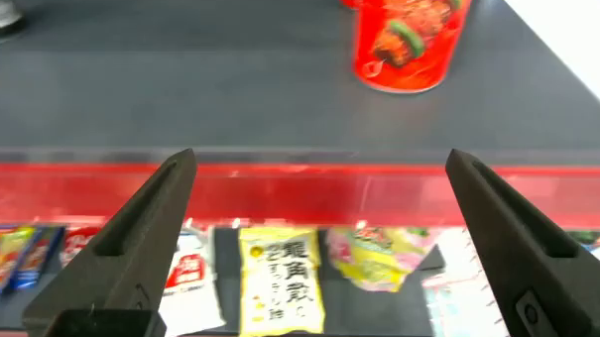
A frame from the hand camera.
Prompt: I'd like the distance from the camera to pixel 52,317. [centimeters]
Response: 6.0cm

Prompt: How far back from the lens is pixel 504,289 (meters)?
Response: 0.087m

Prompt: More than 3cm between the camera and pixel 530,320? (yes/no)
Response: yes

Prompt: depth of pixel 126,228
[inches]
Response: 3.3in

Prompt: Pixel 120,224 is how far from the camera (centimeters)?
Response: 8.2cm

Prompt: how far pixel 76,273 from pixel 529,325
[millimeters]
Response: 105mm

